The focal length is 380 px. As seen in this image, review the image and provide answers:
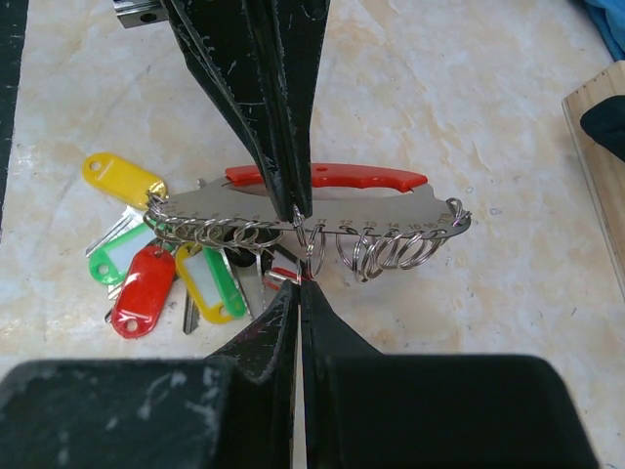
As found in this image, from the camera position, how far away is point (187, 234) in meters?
0.178

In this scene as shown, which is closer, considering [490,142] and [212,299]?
[212,299]

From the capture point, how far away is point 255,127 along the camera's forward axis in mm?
120

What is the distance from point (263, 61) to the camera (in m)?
0.108

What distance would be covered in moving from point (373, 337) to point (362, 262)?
9.2cm

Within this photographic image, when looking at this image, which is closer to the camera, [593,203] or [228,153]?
[228,153]

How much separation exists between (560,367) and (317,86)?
10.09 inches

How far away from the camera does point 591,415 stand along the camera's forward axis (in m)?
0.254

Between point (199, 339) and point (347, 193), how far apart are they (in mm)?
122

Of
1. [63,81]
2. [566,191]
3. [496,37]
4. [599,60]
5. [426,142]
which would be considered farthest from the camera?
[599,60]

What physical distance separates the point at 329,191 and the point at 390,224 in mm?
88

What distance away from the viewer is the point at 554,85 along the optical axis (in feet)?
1.097

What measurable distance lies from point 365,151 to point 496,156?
0.361ft

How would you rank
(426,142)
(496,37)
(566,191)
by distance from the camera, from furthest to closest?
(496,37) → (566,191) → (426,142)

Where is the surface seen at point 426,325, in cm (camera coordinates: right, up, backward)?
(7.2, -5.6, -24.2)

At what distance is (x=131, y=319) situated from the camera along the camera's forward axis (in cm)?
19.6

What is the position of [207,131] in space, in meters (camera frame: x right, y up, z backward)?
(-0.066, 0.067, -0.240)

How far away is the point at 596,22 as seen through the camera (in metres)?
0.368

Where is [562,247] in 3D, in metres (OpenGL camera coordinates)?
(0.189, -0.008, -0.287)

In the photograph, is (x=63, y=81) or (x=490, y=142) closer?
(x=63, y=81)

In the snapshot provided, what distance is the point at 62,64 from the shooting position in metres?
0.229

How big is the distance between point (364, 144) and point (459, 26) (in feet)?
0.515

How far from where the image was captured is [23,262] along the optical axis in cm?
19.5
